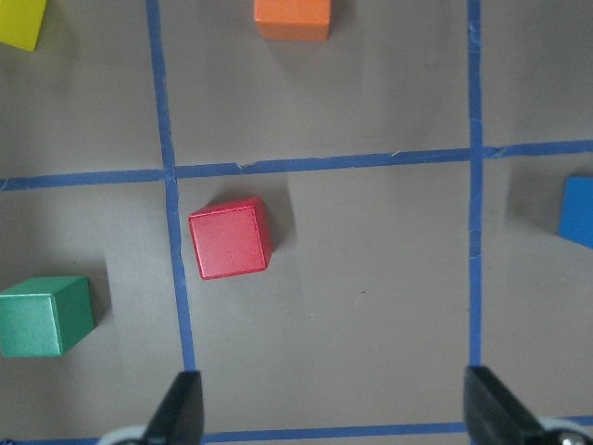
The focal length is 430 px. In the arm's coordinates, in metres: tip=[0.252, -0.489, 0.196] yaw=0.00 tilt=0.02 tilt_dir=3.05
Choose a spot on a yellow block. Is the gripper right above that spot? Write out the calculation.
Yellow block: pixel (21, 16)
Where the gripper would land: (319, 265)
Error right in the picture ≈ -0.211 m
Error up in the picture ≈ 0.192 m
Picture right, in the arm's axes = (cos(yaw), sin(yaw)) = (cos(0.00), sin(0.00)) = (1.000, 0.000)
Picture up, in the arm's axes = (-sin(yaw), cos(yaw)) = (0.000, 1.000)
Move = error right * picture right + error up * picture up = -0.211 * (1.000, 0.000) + 0.192 * (0.000, 1.000) = (-0.211, 0.192) m
Goal = tip + move = (0.252, -0.489) + (-0.211, 0.192) = (0.041, -0.297) m
Distance to move = sqrt((-0.211)^2 + 0.192^2) = 0.285 m
Lined up (within 0.02 m)? 0.285 >= 0.02, so no
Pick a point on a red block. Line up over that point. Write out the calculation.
Red block: pixel (232, 238)
Where the gripper would land: (319, 265)
Error right in the picture ≈ -0.063 m
Error up in the picture ≈ 0.032 m
Picture right, in the arm's axes = (cos(yaw), sin(yaw)) = (cos(0.00), sin(0.00)) = (1.000, 0.000)
Picture up, in the arm's axes = (-sin(yaw), cos(yaw)) = (0.000, 1.000)
Move = error right * picture right + error up * picture up = -0.063 * (1.000, 0.000) + 0.032 * (0.000, 1.000) = (-0.063, 0.032) m
Goal = tip + move = (0.252, -0.489) + (-0.063, 0.032) = (0.189, -0.457) m
Distance to move = sqrt((-0.063)^2 + 0.032^2) = 0.071 m
Lined up before the move (within 0.02 m)? 0.071 >= 0.02, so no
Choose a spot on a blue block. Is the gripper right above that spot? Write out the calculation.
Blue block: pixel (577, 209)
Where the gripper would land: (319, 265)
Error right in the picture ≈ 0.195 m
Error up in the picture ≈ 0.046 m
Picture right, in the arm's axes = (cos(yaw), sin(yaw)) = (cos(0.00), sin(0.00)) = (1.000, 0.000)
Picture up, in the arm's axes = (-sin(yaw), cos(yaw)) = (0.000, 1.000)
Move = error right * picture right + error up * picture up = 0.195 * (1.000, 0.000) + 0.046 * (0.000, 1.000) = (0.195, 0.046) m
Goal = tip + move = (0.252, -0.489) + (0.195, 0.046) = (0.447, -0.443) m
Distance to move = sqrt(0.195^2 + 0.046^2) = 0.200 m
Lined up (within 0.02 m)? 0.200 >= 0.02, so no
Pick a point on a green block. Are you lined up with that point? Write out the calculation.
Green block: pixel (46, 312)
Where the gripper would land: (319, 265)
Error right in the picture ≈ -0.203 m
Error up in the picture ≈ -0.022 m
Picture right, in the arm's axes = (cos(yaw), sin(yaw)) = (cos(0.00), sin(0.00)) = (1.000, 0.000)
Picture up, in the arm's axes = (-sin(yaw), cos(yaw)) = (0.000, 1.000)
Move = error right * picture right + error up * picture up = -0.203 * (1.000, 0.000) + (-0.022) * (0.000, 1.000) = (-0.203, -0.022) m
Goal = tip + move = (0.252, -0.489) + (-0.203, -0.022) = (0.049, -0.511) m
Distance to move = sqrt((-0.203)^2 + (-0.022)^2) = 0.204 m
Lined up (within 0.02 m)? 0.204 >= 0.02, so no
